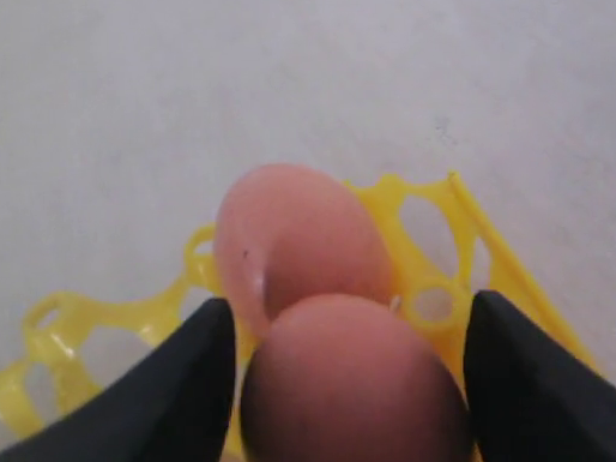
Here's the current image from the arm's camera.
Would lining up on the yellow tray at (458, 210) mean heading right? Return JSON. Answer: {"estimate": true}
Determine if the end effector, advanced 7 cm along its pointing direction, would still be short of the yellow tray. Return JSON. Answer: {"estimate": true}
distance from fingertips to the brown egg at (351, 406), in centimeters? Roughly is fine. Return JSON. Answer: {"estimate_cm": 3}
